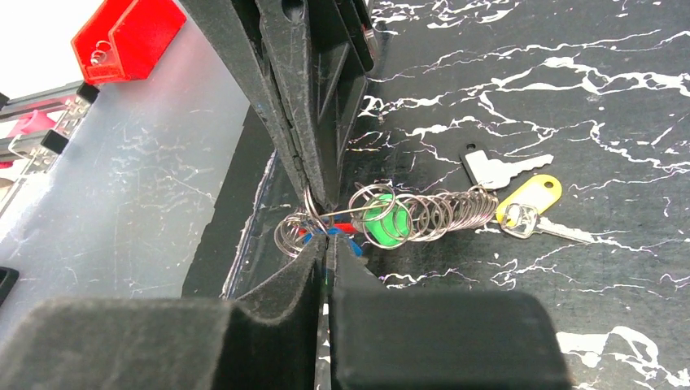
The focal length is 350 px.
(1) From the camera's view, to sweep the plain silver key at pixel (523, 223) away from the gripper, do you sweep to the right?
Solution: yes
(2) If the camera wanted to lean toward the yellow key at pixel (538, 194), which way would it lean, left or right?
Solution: right
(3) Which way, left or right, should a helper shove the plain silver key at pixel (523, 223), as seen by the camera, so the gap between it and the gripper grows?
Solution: right
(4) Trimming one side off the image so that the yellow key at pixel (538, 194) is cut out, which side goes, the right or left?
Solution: right
